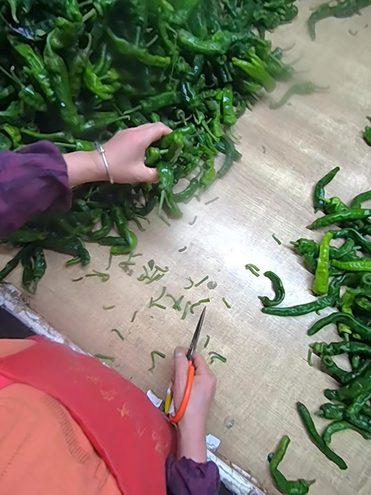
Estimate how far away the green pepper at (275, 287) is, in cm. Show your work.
Edges: (270, 271), (270, 307)
Real size ≈ 7.1 cm
Apparent size = 307 - 271 = 36 px
Focal length ≈ 280 px
Distance = focal length · real size / apparent size = 280 · 7.1 / 36 = 55.2 cm
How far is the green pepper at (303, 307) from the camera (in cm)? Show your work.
Edges: (262, 312), (335, 299)
Real size ≈ 14.5 cm
Apparent size = √((335 - 262)² + (312 - 299)²) = 74 px
Distance = focal length · real size / apparent size = 280 · 14.5 / 74 = 54.9 cm
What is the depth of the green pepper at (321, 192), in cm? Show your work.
Edges: (334, 168), (315, 212)
Real size ≈ 10.5 cm
Apparent size = √((334 - 315)² + (212 - 168)²) = 48 px
Distance = focal length · real size / apparent size = 280 · 10.5 / 48 = 61.2 cm
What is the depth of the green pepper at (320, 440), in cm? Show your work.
Edges: (296, 403), (343, 469)
Real size ≈ 14.3 cm
Apparent size = √((343 - 296)² + (469 - 403)²) = 81 px
Distance = focal length · real size / apparent size = 280 · 14.3 / 81 = 49.4 cm
